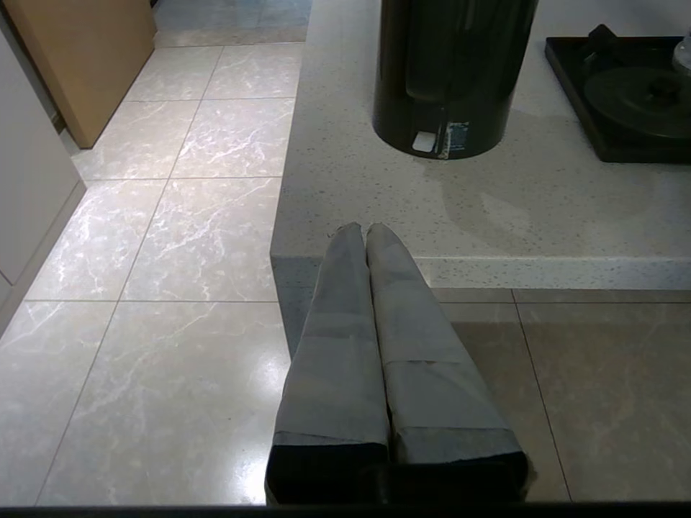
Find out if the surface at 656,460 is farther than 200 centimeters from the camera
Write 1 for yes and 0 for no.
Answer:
0
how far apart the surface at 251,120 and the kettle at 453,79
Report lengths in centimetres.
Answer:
193 centimeters
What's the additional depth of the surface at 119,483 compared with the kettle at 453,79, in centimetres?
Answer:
66 centimeters
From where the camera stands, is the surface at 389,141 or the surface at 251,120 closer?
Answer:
the surface at 389,141
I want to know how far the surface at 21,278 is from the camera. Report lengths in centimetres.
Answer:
142 centimeters
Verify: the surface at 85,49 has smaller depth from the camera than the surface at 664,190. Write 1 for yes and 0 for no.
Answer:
0
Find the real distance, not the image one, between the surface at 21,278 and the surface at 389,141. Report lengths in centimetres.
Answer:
143 centimeters
